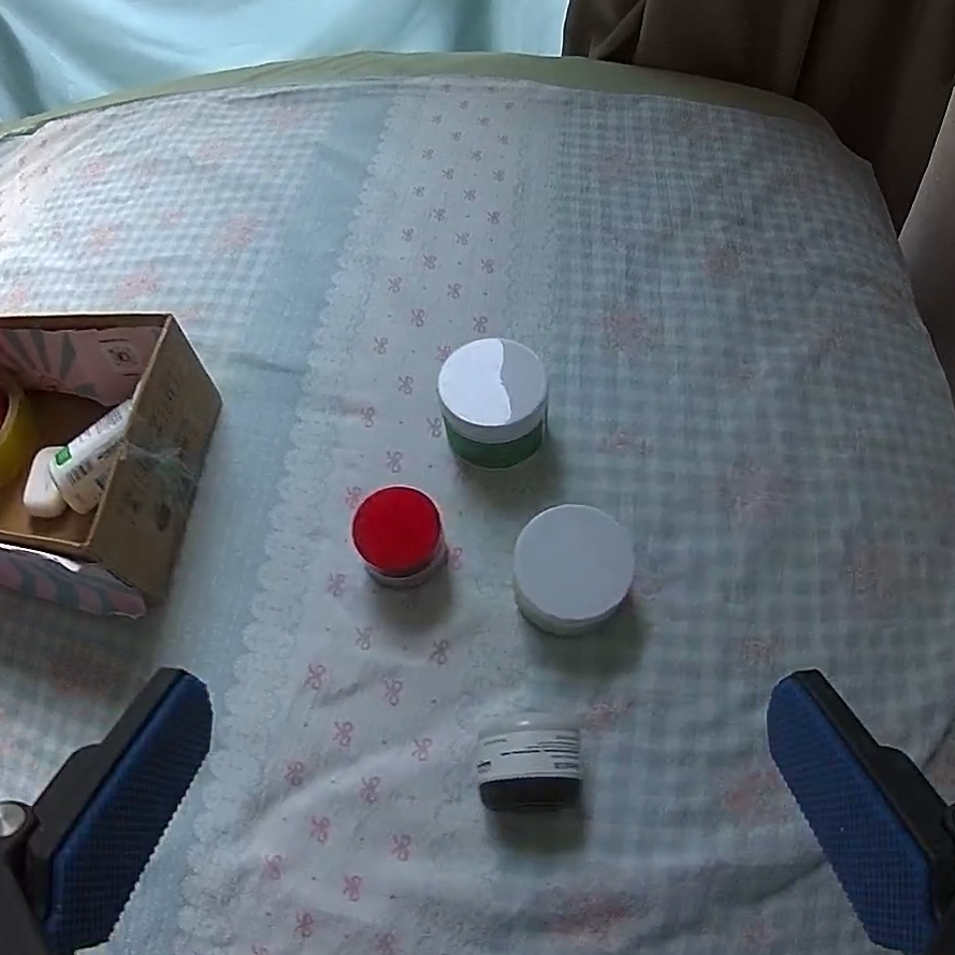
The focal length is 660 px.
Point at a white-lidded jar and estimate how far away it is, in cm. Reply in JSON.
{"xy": [575, 567], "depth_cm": 36.4}
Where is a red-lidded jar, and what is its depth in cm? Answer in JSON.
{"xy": [396, 534], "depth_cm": 38.0}
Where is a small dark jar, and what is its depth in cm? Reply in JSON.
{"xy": [531, 764], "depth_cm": 30.7}
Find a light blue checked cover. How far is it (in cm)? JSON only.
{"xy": [700, 293], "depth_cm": 49.0}
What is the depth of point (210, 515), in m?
0.434
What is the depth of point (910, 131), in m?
0.604
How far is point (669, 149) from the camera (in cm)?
57.2
